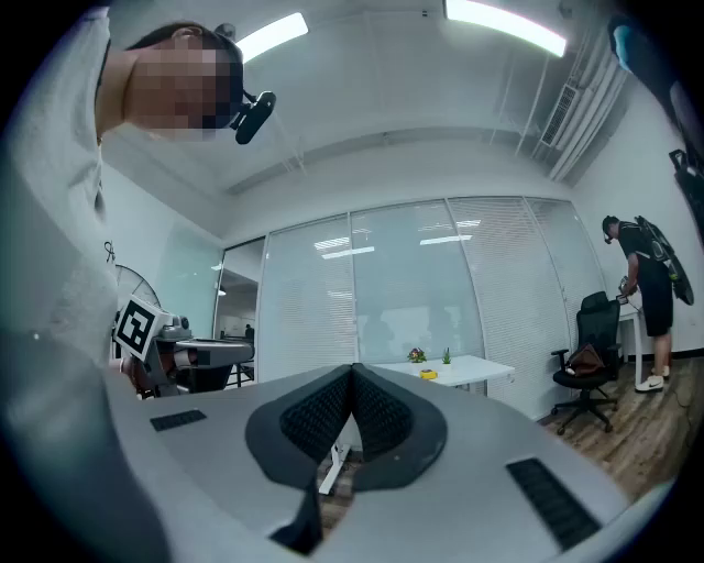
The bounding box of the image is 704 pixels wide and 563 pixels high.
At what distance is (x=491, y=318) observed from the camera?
3.807ft

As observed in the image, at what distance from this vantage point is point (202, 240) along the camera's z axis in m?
1.807

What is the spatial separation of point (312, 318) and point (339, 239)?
2.772ft

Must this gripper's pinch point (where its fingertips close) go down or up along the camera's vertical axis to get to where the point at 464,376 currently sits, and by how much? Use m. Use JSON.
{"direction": "down", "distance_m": 0.407}

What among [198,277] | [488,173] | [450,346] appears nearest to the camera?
[450,346]

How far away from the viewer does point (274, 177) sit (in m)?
2.292

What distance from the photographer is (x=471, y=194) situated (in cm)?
148.9

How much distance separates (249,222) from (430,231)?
93.29 inches

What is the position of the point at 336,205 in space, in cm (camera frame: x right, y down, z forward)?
(-20.8, -90.3, 181.6)

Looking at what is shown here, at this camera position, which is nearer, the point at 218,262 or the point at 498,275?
the point at 498,275

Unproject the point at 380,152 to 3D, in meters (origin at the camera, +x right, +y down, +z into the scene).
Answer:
(0.361, -1.822, 1.955)

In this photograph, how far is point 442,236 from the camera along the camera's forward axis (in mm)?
1463

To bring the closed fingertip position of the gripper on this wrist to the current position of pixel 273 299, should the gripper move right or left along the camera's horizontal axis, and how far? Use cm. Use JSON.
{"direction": "left", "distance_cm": 85.4}

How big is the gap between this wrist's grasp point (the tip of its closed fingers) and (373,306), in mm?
1347

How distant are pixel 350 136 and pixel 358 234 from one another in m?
1.357

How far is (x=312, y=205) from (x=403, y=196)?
3.499 feet

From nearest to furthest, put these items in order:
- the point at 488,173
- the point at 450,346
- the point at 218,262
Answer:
the point at 450,346 < the point at 488,173 < the point at 218,262

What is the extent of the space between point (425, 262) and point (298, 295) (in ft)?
4.111

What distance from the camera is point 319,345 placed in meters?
1.433

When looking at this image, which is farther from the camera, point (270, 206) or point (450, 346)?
point (270, 206)

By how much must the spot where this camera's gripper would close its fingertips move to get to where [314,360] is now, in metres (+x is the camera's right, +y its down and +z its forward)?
(-0.354, 0.644, 1.298)

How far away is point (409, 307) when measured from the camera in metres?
1.363

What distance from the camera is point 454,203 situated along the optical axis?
5.008 ft

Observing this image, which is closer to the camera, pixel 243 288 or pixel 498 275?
pixel 498 275

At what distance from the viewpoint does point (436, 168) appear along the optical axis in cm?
169.0

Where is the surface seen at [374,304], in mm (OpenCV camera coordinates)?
(179, 184, 1436)

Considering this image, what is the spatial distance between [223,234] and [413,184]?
280.9cm
